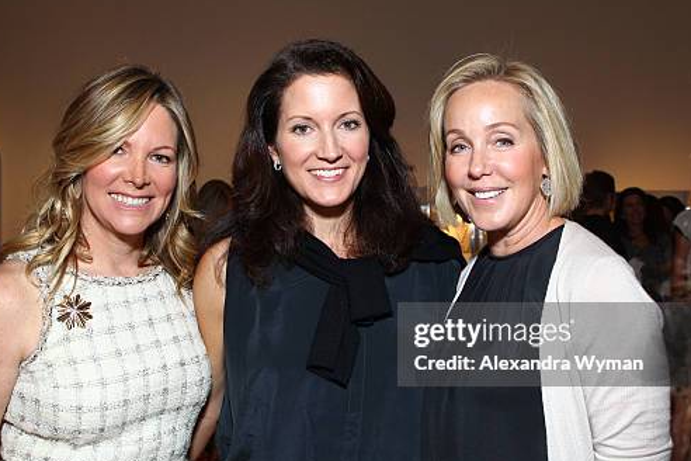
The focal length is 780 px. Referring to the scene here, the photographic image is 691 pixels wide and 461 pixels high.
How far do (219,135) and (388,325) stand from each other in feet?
19.2

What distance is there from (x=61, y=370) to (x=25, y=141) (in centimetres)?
661

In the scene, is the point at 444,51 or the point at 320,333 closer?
the point at 320,333

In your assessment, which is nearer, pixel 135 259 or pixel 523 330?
pixel 523 330

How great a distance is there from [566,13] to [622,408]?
6.74 meters

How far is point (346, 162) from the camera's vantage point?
204cm

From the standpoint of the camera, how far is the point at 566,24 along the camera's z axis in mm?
7599

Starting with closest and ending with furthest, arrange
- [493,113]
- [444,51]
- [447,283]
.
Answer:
[493,113]
[447,283]
[444,51]

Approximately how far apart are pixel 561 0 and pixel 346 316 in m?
6.49

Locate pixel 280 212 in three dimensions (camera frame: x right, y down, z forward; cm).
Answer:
(-18, -5, 218)

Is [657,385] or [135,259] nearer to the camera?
[657,385]

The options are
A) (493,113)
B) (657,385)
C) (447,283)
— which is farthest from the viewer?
(447,283)

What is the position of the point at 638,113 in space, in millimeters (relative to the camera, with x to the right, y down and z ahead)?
(2823, -1130, 7617)

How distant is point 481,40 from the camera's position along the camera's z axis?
7.64 m

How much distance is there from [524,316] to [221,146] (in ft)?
20.3

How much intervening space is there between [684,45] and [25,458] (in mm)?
7402

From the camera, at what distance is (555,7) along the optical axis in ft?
25.0

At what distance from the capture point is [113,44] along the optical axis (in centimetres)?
769

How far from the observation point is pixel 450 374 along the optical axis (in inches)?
73.7

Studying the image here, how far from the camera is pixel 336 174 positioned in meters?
2.04

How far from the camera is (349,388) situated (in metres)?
1.96

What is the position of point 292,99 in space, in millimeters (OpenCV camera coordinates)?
(-140, -349, 2070)

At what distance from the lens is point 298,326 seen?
202 cm
